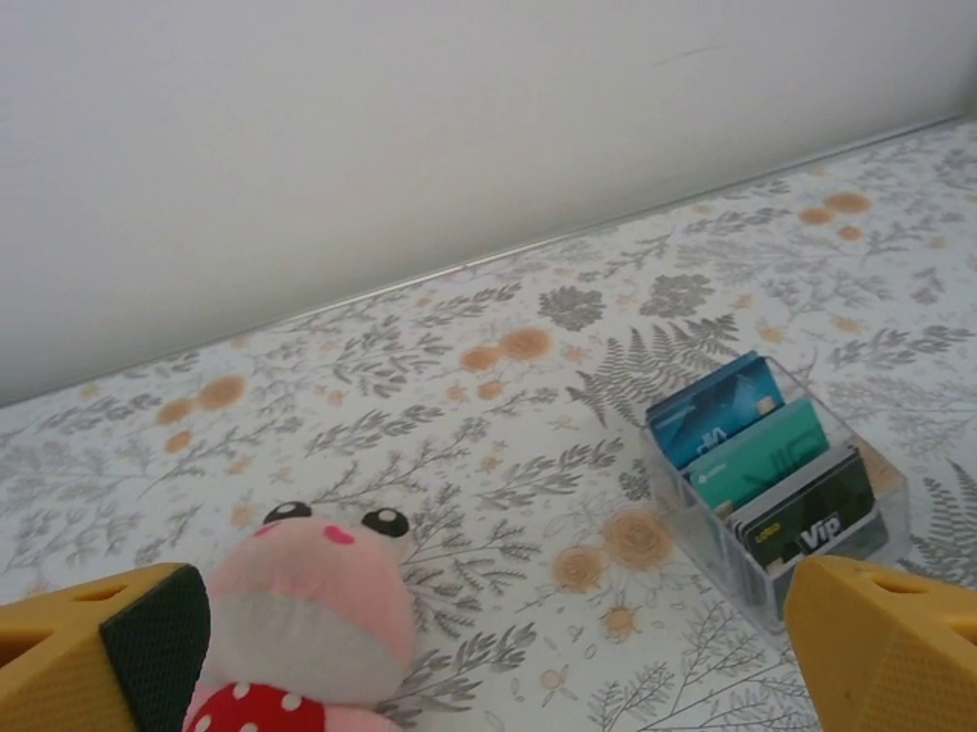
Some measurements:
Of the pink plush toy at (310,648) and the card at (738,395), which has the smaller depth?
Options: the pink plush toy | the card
the pink plush toy
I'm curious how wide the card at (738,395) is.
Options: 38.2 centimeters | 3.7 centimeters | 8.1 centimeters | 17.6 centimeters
3.7 centimeters
